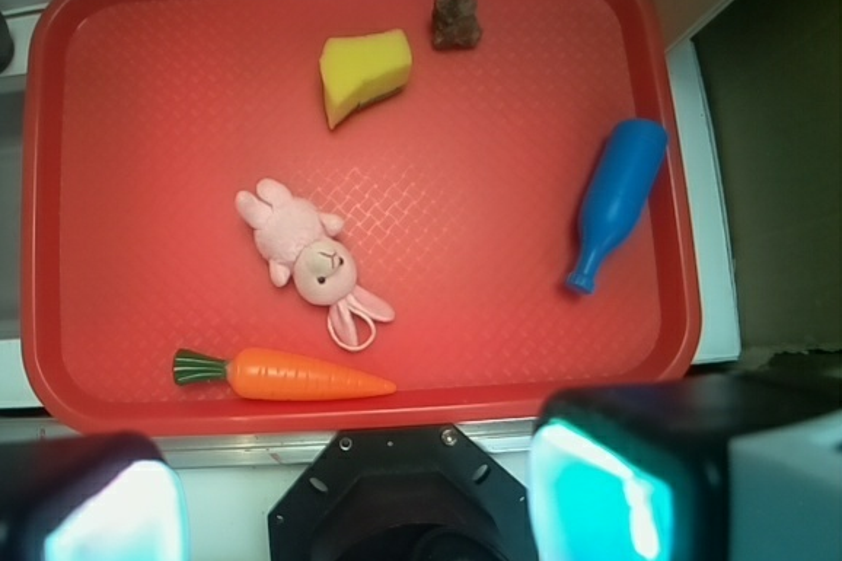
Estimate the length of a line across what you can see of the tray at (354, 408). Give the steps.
True span ≈ 44.5 cm
Edge pixels: (22, 206), (681, 169)
Apparent span = √((681 − 22)² + (206 − 169)²) = 660 px
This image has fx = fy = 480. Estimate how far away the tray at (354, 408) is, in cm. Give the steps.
Distance = focal length × true span / apparent span = 480 × 44.5 / 660 = 32.4 cm
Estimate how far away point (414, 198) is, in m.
0.330
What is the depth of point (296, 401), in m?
0.305
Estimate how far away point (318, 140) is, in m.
0.333
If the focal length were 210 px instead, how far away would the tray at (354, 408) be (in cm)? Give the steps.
Distance = focal length × true span / apparent span = 210 × 44.5 / 660 = 14.2 cm
